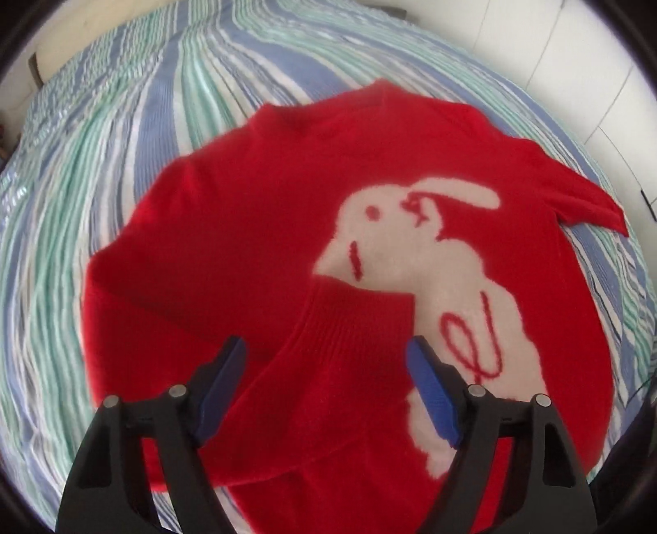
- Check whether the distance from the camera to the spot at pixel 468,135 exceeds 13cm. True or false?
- True
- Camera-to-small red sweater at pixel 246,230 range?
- 15.2cm
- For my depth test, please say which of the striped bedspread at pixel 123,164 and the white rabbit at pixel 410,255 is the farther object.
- The striped bedspread
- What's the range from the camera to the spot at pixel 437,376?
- 7.9cm
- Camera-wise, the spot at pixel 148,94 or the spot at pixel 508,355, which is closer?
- The spot at pixel 508,355
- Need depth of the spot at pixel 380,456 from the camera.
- 10.7cm
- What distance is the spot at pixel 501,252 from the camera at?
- 15.6cm
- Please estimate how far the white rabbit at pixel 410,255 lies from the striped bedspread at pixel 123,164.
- 28.6cm
